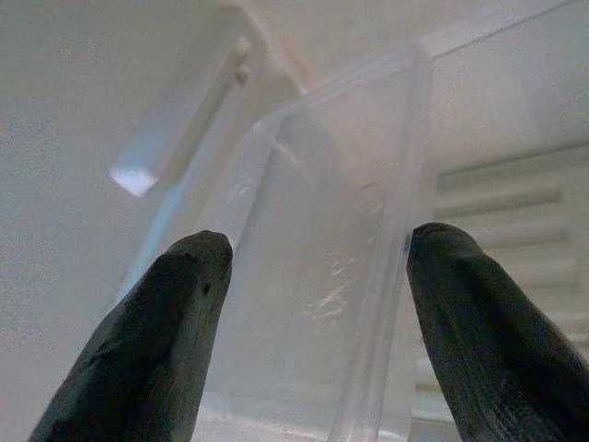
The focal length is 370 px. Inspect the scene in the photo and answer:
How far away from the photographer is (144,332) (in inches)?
2.41

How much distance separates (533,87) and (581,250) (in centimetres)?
11.6

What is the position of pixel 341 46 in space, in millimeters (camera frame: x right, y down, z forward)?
(34, -118, 256)

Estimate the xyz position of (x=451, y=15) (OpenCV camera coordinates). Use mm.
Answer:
(97, -123, 224)

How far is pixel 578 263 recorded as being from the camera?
0.815ft

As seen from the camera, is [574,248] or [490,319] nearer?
[490,319]

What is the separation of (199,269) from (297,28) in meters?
0.229

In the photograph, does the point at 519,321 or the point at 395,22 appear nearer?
the point at 519,321

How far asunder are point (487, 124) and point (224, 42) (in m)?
0.201

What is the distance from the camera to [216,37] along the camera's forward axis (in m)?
0.229

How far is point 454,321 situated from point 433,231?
28mm

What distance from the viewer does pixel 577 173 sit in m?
0.282

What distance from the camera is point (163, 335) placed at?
6.2 centimetres

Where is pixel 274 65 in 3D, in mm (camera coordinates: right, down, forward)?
(-13, -110, 270)

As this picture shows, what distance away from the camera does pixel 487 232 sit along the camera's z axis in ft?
0.983

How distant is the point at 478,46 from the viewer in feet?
0.769

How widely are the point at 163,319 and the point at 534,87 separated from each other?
282mm

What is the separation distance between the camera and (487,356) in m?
0.061

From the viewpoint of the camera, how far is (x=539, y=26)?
218mm

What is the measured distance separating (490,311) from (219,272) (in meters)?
0.057
